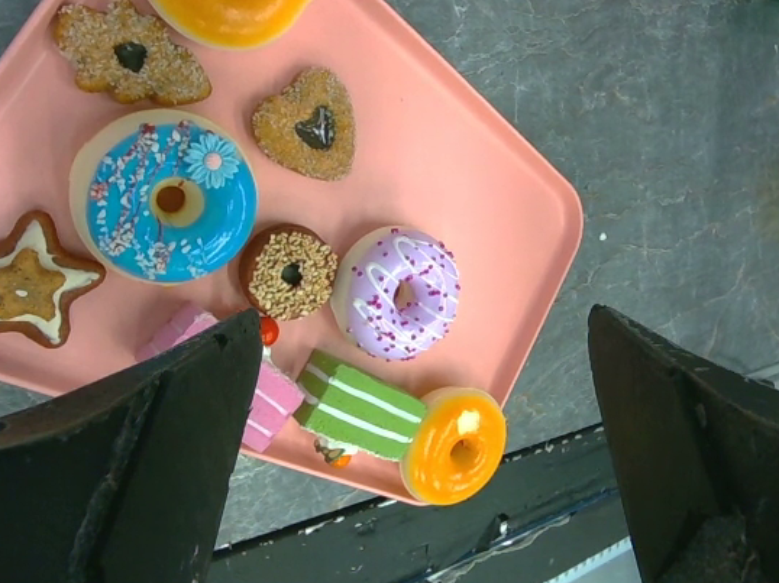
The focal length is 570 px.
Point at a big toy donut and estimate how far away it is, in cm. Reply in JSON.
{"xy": [397, 288], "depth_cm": 30.1}
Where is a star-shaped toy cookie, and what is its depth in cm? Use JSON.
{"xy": [20, 281], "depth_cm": 20.1}
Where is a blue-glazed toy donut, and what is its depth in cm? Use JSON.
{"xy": [162, 184], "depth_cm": 22.1}
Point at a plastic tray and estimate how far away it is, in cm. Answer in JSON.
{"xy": [442, 167], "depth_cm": 32.2}
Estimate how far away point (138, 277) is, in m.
0.216
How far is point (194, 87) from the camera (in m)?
0.231
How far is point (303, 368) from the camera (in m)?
0.287
